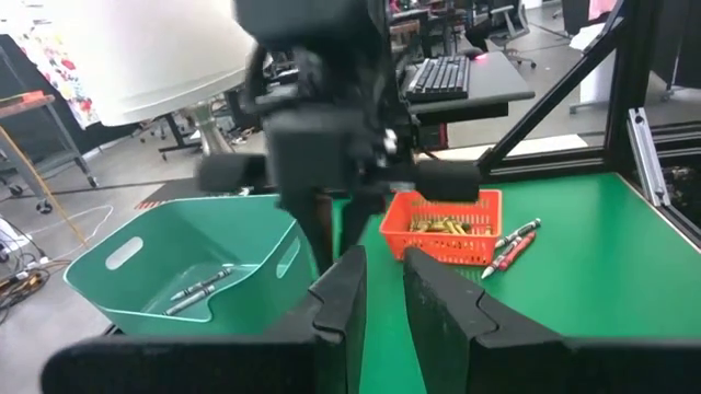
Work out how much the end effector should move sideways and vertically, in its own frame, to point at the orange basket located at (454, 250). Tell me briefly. The gripper should go 4.6 inches right and 6.2 inches down.
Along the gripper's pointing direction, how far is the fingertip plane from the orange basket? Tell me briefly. About 12.1 inches.
